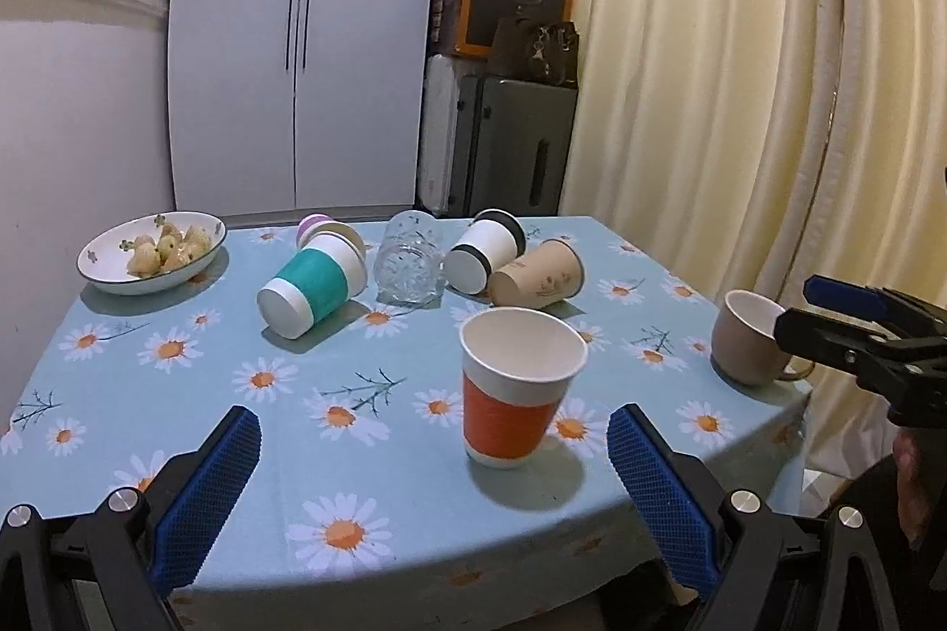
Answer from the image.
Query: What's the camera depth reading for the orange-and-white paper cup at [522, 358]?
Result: roughly 28.1 centimetres
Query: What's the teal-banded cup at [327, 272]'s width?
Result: roughly 6.1 centimetres
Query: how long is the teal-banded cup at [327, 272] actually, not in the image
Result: roughly 11.0 centimetres
